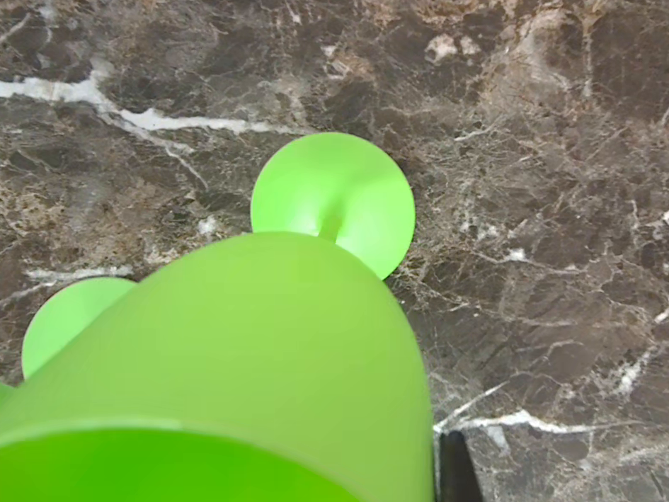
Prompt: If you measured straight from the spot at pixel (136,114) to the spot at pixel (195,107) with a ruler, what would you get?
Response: 2.7 centimetres.

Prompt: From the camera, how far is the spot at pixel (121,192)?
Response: 25.4 centimetres.

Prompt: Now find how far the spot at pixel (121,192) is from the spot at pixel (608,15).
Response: 26.4 centimetres.

